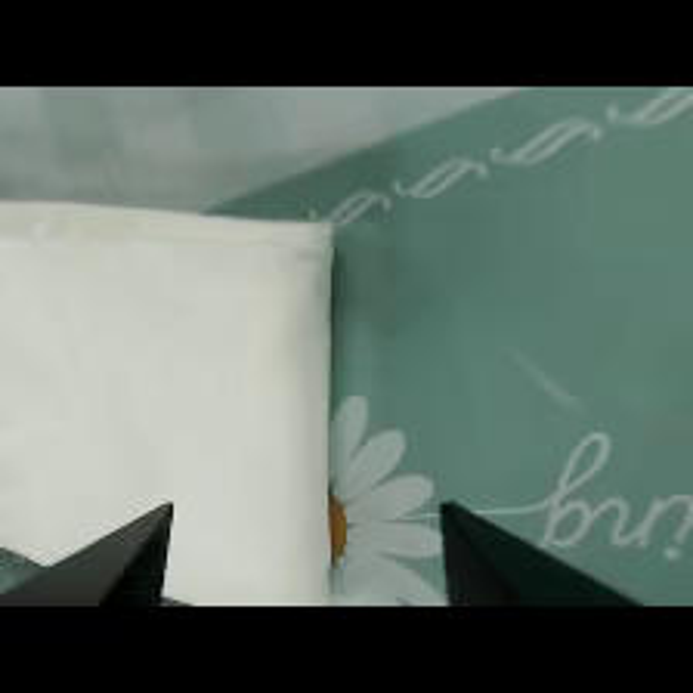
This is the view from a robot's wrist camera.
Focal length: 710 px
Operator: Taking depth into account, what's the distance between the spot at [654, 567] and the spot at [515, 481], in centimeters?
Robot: 4.8 cm.
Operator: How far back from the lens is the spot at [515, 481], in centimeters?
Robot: 24.0 cm.
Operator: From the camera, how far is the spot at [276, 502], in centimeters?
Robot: 27.8 cm.
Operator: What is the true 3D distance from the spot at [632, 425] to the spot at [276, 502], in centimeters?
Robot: 13.1 cm.
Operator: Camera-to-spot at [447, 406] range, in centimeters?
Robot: 24.6 cm.
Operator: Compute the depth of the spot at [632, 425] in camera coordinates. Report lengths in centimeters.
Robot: 21.3 cm.
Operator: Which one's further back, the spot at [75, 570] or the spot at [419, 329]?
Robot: The spot at [419, 329].
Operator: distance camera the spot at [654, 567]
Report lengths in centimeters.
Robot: 22.2 cm.
